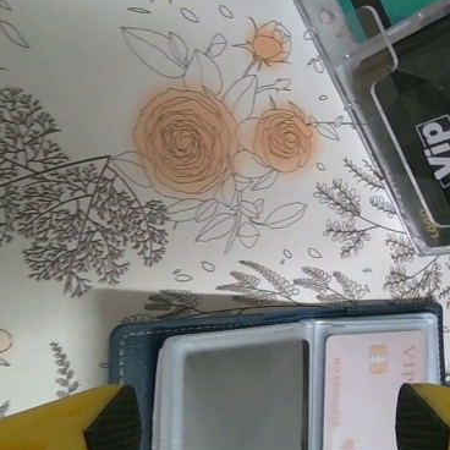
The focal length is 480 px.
Report the horizontal and vertical correction that brings the gripper in line with the black VIP card at column 448, row 115. [meters] No need to be exact. Answer: right: 0.07 metres, up: 0.03 metres
The tan credit card at column 367, row 365 right of the gripper? Write 1 for yes and 0 for no. Answer: 1
After going 0.2 metres forward, am I still short of the black VIP card at column 448, row 115? Write 1 for yes and 0 for no. Answer: 0
The tan credit card at column 367, row 365 — how far ahead of the fingertips along the approach axis (meters)? No need to be exact. Answer: 0.09 metres
